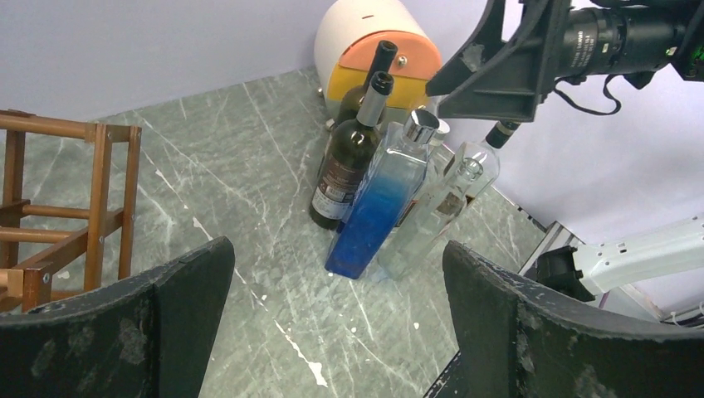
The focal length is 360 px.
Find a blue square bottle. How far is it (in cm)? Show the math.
Location: (370, 220)
Opposite edges: (363, 184), (407, 204)
Size in the image = sqrt((407 - 363)**2 + (204 - 184)**2) = 48 px
Real size ~ 5.9 cm
Distance from the camera = focal length * real size / size in the image = 360 * 5.9 / 48 = 44.2 cm
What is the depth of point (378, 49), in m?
0.500
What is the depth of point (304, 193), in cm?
67.4
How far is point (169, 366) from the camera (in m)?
0.094
